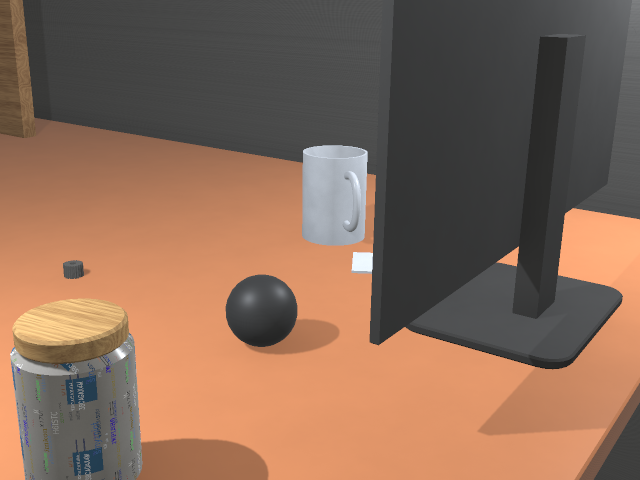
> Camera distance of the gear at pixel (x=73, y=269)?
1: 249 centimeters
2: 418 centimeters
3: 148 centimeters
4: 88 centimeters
4
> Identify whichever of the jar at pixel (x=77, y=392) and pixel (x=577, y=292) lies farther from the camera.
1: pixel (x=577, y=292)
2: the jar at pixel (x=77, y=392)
1
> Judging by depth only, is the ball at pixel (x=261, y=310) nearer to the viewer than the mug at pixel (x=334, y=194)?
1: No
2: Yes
2
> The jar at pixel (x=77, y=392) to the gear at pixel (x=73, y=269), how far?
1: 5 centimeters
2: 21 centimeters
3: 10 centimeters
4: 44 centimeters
4
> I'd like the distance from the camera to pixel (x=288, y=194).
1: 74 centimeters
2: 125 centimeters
2
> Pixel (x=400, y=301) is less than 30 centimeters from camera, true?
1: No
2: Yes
1
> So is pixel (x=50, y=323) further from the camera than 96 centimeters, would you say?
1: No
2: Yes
1
